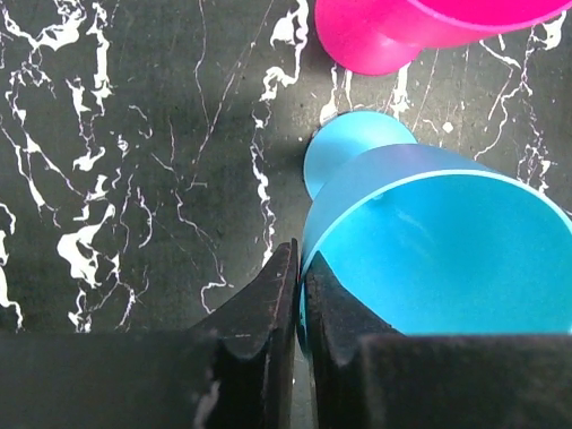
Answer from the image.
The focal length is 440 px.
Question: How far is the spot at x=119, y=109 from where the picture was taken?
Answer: The spot at x=119, y=109 sits 28.1 cm from the camera.

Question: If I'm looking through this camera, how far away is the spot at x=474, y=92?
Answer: Relative to the camera, the spot at x=474, y=92 sits at a depth of 28.5 cm.

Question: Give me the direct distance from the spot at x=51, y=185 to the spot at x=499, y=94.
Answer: In the real scene, the spot at x=51, y=185 and the spot at x=499, y=94 are separated by 29.9 cm, point to point.

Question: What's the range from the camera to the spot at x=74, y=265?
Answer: Measured from the camera, the spot at x=74, y=265 is 30.2 cm away.

